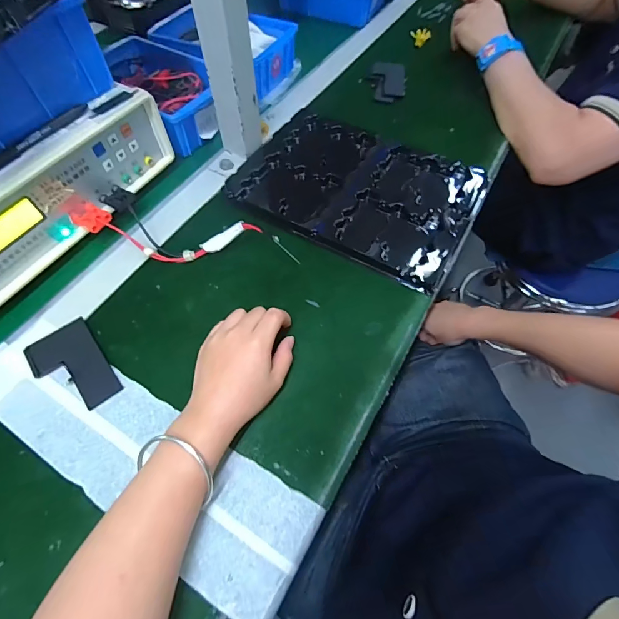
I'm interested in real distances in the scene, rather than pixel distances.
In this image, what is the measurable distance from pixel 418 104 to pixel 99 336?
563 mm

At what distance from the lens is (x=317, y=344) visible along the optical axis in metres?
0.363

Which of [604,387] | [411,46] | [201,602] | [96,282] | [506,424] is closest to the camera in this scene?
[201,602]

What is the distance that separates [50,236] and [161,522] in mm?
324

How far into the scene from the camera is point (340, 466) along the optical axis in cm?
30.6

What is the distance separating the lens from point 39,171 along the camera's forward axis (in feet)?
1.156

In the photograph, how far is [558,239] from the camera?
0.687 m

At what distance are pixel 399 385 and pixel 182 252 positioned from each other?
0.395 meters

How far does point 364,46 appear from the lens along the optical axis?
66.8 centimetres

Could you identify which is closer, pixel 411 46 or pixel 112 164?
pixel 112 164

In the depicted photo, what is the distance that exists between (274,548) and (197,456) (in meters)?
0.093

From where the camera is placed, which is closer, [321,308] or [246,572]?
[246,572]

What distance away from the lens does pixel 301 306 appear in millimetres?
384

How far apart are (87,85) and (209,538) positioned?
0.458 meters

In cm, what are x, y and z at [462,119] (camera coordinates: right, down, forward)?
(23.6, -29.2, 54.9)

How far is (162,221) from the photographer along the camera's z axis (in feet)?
1.442

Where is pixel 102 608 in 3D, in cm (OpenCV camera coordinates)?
(-12.2, 17.6, 21.1)

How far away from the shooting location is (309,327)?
1.220 feet

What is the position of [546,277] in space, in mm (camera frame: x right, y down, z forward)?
(530, -71, 799)

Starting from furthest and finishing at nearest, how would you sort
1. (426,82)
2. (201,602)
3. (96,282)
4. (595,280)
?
1. (595,280)
2. (426,82)
3. (96,282)
4. (201,602)

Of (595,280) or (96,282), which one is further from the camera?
(595,280)

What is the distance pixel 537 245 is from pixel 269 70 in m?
0.606

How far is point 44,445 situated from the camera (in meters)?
0.315
